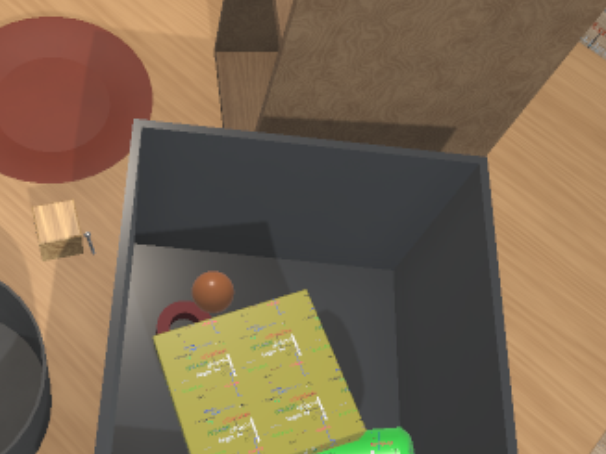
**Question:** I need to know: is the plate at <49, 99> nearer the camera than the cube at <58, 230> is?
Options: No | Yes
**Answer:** No

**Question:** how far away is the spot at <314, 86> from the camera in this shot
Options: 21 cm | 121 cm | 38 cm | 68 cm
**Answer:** 68 cm

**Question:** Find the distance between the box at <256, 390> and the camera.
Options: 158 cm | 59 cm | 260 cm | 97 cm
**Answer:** 59 cm

